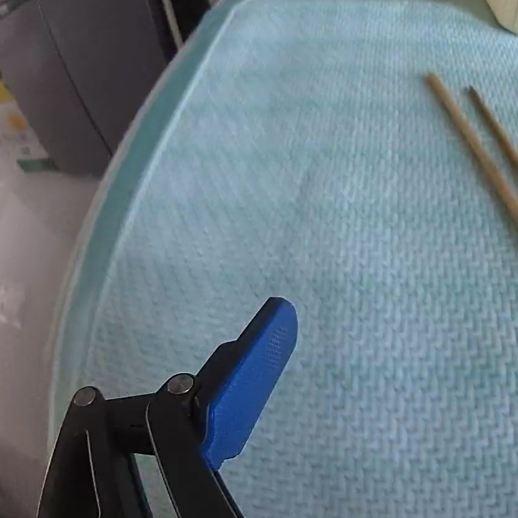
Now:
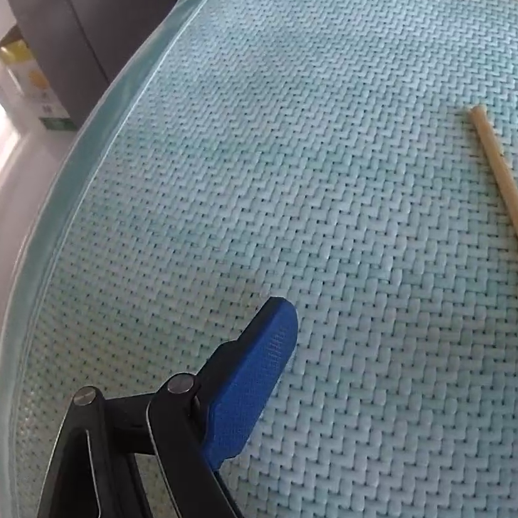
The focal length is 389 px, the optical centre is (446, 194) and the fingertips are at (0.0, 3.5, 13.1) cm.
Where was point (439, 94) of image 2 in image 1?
[407, 68]
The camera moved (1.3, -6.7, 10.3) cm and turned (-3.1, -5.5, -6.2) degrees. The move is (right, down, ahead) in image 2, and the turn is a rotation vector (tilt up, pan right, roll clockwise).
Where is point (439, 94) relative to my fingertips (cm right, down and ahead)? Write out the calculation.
Same point in image 1: (407, 68)
Lens distortion: too large to triangulate
Estimated depth ≈ 18.7 cm
Right of the camera = (x − centre x) × depth / focal length = (439 − 446) × 18.7 / 389 = -0.3 cm
Down from the camera = (y − centre y) × depth / focal length = (94 − 194) × 18.7 / 389 = -4.8 cm
Offset = (right, down, depth) − fingertips = (-0.3, -4.8, 18.7) − (0.0, 3.5, 13.1) = (-0.3, -8.3, 5.6) cm
Would the fingertips close on that exact spot? no
